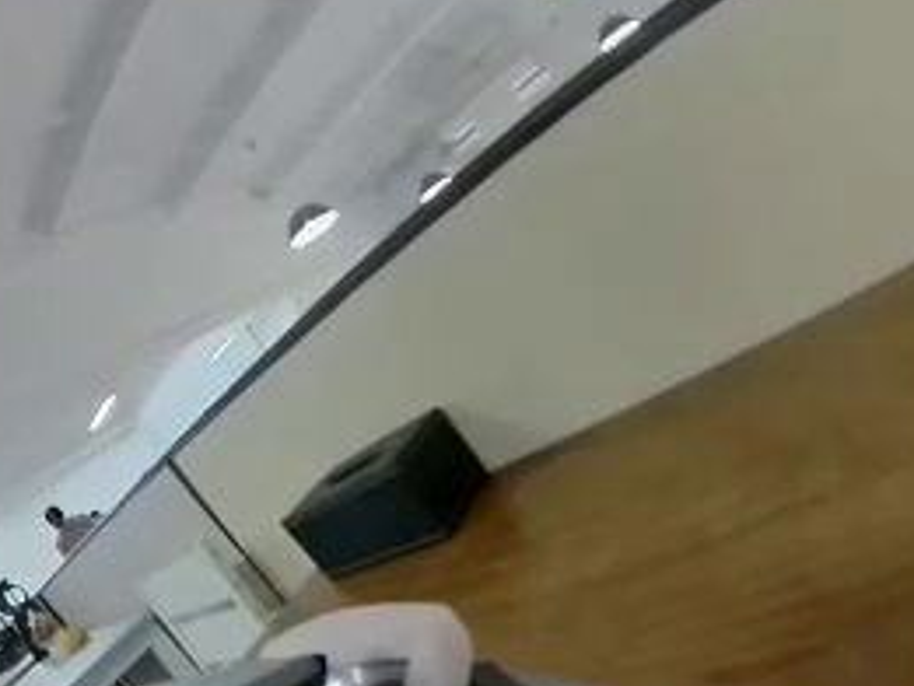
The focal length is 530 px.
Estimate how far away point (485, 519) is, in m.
0.490
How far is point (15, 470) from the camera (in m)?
4.353
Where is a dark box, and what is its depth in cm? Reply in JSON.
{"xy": [386, 484], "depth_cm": 50.0}
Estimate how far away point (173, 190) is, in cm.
453.7
